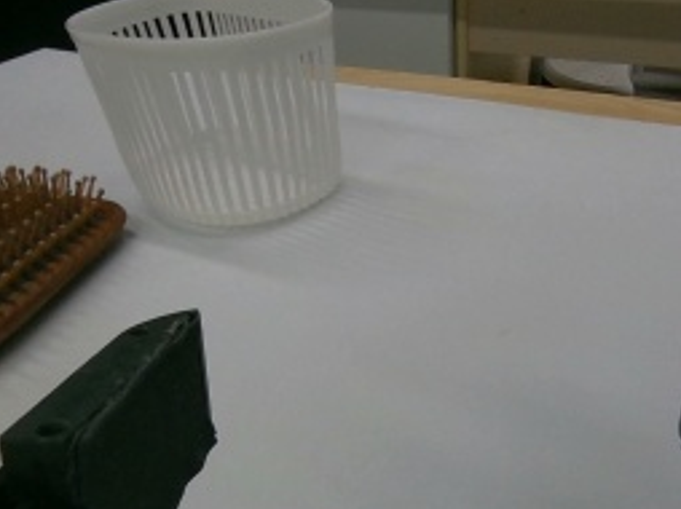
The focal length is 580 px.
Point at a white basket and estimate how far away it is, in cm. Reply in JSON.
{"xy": [207, 54], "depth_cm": 24.2}
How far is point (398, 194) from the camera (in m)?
0.327
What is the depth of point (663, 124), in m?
0.380
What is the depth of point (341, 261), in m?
0.280
